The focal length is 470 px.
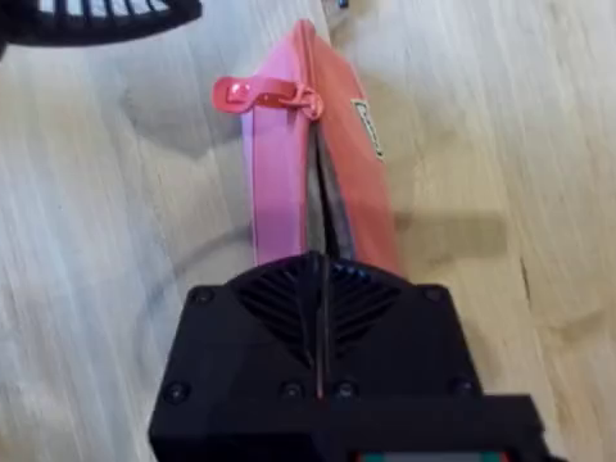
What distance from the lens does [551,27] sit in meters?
0.30

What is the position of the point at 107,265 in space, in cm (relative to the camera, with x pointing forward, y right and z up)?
(31.8, -13.5, -2.3)

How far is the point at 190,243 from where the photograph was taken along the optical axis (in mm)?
315

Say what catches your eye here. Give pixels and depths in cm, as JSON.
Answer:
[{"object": "pouch", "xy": [316, 167], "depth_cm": 21.5}]

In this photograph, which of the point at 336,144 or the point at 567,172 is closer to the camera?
the point at 336,144

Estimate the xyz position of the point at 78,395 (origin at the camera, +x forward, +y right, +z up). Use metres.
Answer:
(0.323, -0.156, -0.112)

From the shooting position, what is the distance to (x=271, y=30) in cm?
30.8

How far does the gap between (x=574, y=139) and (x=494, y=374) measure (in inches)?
6.47

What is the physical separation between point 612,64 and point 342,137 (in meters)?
0.21

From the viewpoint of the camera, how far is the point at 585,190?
0.31 metres

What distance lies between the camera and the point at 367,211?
0.774 ft

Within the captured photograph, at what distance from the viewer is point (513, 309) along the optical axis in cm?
31.0

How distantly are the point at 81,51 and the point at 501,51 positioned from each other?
10.91 inches

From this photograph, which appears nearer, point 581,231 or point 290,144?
point 290,144

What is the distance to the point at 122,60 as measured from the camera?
31.2cm

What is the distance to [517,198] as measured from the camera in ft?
1.01

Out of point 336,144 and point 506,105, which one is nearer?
point 336,144

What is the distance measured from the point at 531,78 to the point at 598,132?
2.23 inches
